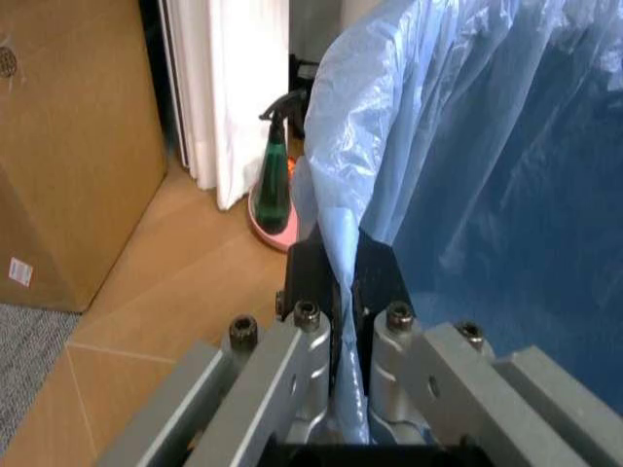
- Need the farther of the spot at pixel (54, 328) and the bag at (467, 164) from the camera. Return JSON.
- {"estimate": "spot at pixel (54, 328)"}
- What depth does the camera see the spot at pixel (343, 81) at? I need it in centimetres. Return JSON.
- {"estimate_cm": 11.2}
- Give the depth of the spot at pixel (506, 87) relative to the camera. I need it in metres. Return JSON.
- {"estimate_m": 0.168}
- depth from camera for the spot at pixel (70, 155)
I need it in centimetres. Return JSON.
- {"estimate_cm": 47.1}
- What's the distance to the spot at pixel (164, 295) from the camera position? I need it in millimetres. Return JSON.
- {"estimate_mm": 583}
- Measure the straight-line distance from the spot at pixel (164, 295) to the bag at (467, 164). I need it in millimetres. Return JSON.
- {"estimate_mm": 543}
